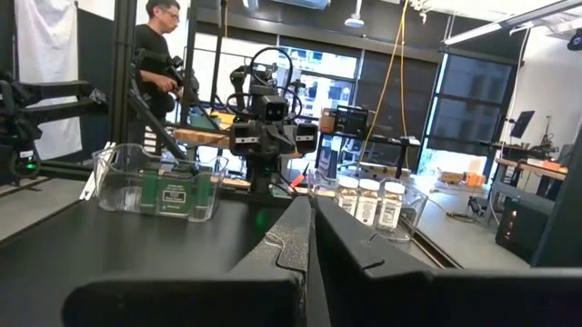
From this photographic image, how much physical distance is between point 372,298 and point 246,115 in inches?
24.93

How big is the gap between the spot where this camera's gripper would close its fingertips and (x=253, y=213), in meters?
0.601

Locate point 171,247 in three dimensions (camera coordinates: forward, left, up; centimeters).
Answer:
(48.9, 19.5, -14.3)

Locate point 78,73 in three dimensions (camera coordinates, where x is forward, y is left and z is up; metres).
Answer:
(2.944, 2.112, 0.885)

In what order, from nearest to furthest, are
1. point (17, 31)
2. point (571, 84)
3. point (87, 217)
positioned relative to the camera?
1. point (87, 217)
2. point (17, 31)
3. point (571, 84)

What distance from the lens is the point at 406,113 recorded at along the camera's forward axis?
4595mm

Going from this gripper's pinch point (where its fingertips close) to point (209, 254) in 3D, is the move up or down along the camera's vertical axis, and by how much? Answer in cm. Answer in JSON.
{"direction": "down", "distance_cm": 13.5}

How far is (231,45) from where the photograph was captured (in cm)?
419.6

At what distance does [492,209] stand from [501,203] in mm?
171

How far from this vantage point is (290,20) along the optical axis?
4123 mm

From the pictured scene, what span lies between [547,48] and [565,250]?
14.284 feet

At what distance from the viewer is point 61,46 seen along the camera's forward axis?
2.725 metres

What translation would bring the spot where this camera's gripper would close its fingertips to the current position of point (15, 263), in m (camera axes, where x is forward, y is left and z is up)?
(0.281, 0.373, -0.118)

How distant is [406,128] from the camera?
464.6 centimetres

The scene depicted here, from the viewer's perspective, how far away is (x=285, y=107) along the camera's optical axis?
0.612 metres

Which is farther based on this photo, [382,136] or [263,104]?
[382,136]

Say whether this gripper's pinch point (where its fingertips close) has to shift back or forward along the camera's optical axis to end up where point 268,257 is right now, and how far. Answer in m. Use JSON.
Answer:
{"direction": "back", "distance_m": 0.046}

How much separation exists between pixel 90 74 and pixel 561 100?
5.948 meters

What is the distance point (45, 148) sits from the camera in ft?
9.337

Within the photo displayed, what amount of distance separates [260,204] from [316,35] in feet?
12.977

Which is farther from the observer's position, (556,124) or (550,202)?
(556,124)

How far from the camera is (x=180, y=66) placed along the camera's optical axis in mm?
1967

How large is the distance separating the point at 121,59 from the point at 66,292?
519 mm

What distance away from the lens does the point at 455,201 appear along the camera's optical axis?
13.637 feet

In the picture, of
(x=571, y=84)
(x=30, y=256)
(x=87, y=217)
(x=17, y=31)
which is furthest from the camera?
(x=571, y=84)

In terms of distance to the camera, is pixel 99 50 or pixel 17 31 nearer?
pixel 17 31

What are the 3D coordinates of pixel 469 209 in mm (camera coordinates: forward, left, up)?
(3841, -2363, -631)
